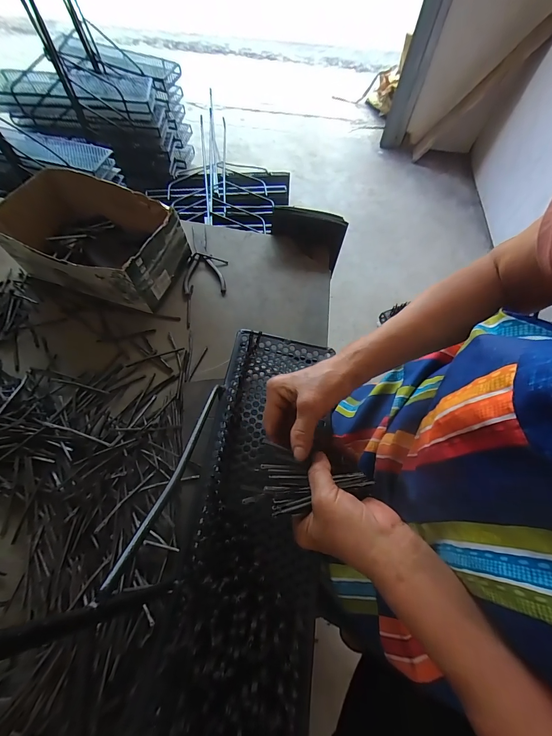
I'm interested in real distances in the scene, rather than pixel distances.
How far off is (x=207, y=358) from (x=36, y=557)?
1.118ft

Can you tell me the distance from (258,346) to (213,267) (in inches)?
10.80

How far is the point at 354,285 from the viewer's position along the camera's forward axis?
1.36m

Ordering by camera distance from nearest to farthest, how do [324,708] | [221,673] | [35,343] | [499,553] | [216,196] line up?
[499,553] → [221,673] → [35,343] → [324,708] → [216,196]

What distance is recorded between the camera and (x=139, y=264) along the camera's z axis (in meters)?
0.49

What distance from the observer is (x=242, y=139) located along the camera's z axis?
204.6 centimetres

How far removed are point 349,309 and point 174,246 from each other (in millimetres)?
867

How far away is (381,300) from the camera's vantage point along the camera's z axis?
1.34 meters

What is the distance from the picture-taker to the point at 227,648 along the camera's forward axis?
0.837 ft

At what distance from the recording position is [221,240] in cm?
66.4

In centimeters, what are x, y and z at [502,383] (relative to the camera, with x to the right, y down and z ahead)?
(14.1, 0.9, 19.1)

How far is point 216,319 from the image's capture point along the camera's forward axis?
566mm

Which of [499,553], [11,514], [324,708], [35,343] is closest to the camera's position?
[499,553]

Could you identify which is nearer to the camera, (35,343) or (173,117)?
(35,343)

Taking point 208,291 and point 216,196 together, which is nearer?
point 208,291

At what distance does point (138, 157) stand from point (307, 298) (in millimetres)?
1379

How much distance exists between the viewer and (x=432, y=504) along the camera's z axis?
0.28m

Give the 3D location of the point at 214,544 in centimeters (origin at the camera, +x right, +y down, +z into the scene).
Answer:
(-6.0, 17.2, 29.9)

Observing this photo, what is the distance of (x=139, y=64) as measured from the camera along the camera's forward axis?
1499 millimetres

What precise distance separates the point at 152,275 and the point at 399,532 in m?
0.51

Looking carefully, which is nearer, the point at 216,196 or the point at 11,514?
the point at 11,514

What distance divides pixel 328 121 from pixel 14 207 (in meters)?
2.31

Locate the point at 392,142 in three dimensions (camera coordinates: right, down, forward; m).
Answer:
(0.701, -1.360, 1.852)
